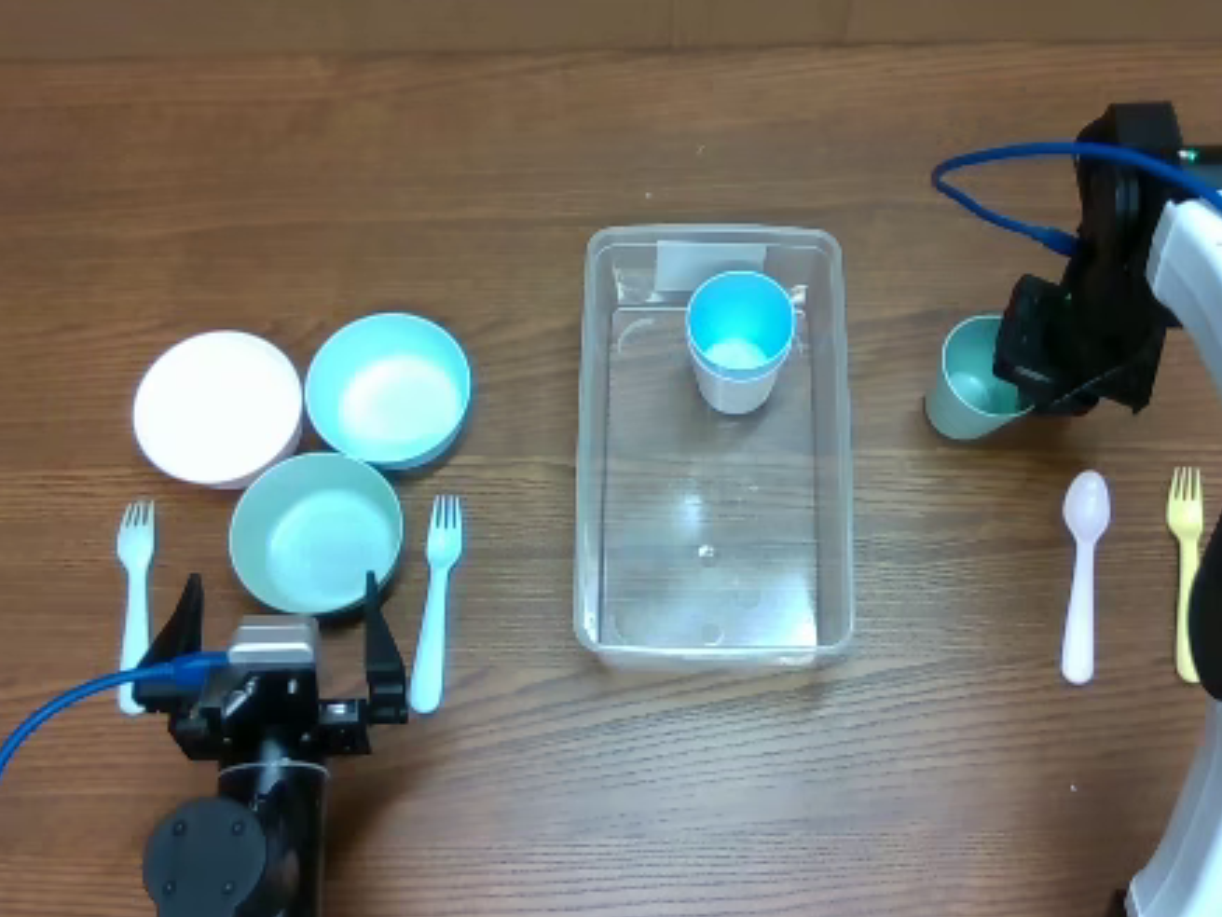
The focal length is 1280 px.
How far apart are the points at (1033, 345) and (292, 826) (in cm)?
53.4
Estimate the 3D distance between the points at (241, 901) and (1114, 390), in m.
0.594
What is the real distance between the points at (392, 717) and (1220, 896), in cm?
45.6
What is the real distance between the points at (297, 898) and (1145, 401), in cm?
58.9
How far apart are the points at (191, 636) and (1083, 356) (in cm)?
56.5
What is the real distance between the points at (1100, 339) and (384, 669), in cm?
46.8
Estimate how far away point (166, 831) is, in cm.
59.0
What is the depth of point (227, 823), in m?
0.592
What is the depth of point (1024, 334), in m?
0.828
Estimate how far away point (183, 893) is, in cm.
57.7
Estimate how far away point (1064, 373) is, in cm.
82.1
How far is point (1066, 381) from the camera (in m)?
0.821
